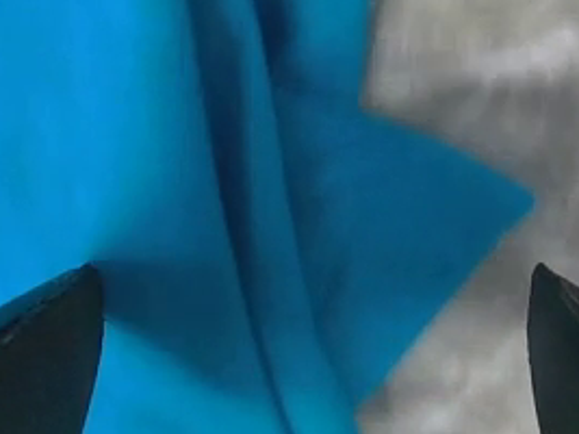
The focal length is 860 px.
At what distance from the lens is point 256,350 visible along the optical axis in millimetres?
153

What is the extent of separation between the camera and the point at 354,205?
148mm

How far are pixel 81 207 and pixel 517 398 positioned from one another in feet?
0.30

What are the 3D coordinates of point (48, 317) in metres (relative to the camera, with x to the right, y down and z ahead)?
(-0.035, 0.014, 0.126)

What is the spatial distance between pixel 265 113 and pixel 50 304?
43 mm

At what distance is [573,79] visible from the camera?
0.13 metres

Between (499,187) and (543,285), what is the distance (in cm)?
1.9

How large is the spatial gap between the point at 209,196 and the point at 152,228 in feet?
0.04

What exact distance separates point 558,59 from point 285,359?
0.231 ft

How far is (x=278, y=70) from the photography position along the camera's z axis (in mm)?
137

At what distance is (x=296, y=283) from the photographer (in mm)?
148

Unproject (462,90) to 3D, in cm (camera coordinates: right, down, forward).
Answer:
(2.9, -2.1, 14.0)

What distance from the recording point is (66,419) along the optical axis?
13.4cm

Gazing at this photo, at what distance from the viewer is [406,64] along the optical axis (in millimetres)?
141

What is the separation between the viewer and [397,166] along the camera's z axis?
146mm

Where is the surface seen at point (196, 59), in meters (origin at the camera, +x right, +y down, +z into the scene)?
(-0.014, -0.024, 0.128)

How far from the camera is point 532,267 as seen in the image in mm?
153

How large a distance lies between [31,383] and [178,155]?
0.04m
